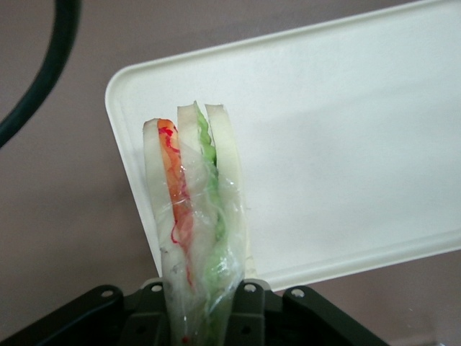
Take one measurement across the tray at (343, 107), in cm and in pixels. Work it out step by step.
True span ≈ 27.4 cm
Edge pixels: (278, 33), (333, 277)
Span in the image = √((333 - 278)² + (277 - 33)²) = 250 px
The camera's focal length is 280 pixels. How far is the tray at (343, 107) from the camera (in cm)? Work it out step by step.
Distance = focal length × true span / span in the image = 280 × 27.4 / 250 = 30.7 cm
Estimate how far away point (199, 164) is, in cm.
13.7
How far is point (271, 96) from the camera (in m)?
0.282
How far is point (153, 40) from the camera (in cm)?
26.5
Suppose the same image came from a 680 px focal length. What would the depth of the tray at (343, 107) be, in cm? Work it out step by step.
Distance = focal length × true span / span in the image = 680 × 27.4 / 250 = 74.5 cm
